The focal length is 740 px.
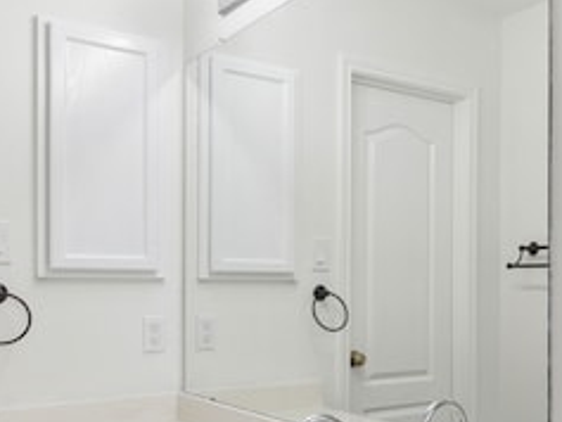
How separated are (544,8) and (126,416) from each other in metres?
1.61

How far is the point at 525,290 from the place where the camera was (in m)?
1.25

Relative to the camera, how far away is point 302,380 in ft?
6.02

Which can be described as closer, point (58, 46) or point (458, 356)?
point (458, 356)

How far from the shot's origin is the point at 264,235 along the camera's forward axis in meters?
2.04

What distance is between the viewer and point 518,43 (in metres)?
1.33

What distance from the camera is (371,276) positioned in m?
1.69

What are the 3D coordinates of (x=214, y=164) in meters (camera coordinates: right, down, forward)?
(-0.18, -0.12, 2.22)

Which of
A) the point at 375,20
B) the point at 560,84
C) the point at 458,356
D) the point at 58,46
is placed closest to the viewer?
the point at 560,84

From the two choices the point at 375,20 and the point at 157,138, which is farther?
the point at 157,138

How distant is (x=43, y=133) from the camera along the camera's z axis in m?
2.15

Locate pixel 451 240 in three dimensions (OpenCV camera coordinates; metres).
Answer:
(0.36, 0.06, 1.50)

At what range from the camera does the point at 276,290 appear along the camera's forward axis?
200 centimetres

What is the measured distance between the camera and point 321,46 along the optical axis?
1.88 metres

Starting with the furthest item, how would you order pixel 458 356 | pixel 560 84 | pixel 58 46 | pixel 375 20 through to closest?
pixel 58 46
pixel 375 20
pixel 458 356
pixel 560 84

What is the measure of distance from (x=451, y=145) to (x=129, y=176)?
1.07 metres

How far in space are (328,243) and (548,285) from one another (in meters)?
0.73

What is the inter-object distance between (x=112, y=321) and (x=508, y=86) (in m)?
1.37

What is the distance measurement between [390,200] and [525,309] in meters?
0.50

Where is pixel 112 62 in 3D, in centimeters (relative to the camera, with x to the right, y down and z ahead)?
(-47, -41, 227)

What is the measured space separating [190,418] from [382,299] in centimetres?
86

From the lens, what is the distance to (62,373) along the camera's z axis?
212 cm
